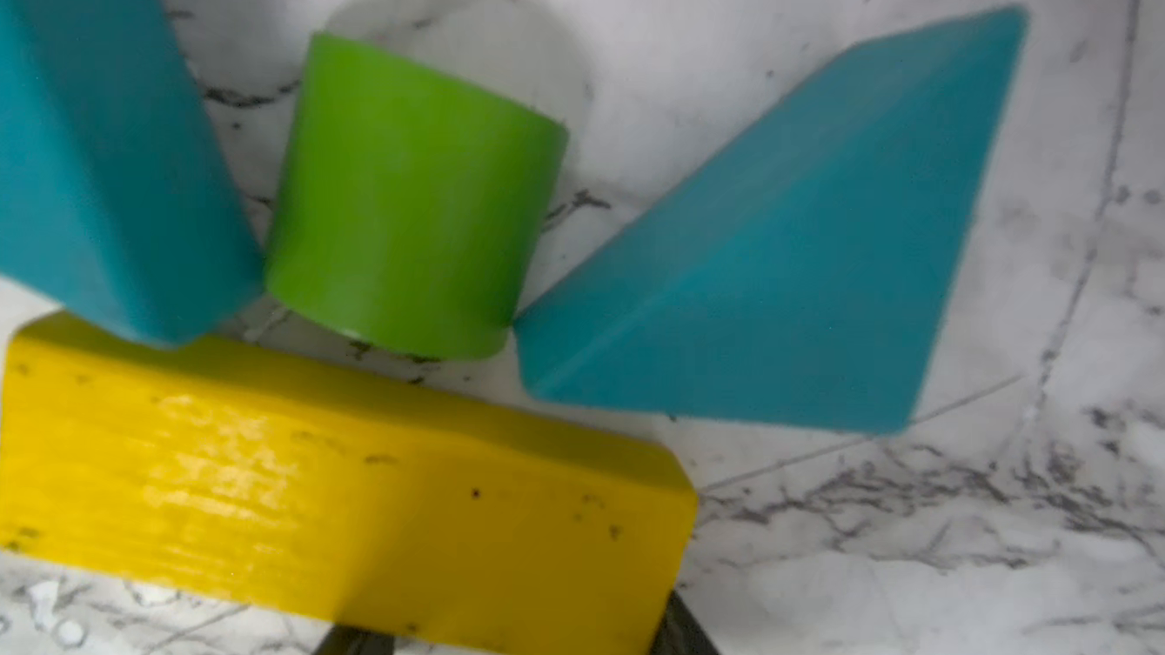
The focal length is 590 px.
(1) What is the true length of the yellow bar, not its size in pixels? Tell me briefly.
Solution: Approximately 9.2 cm.
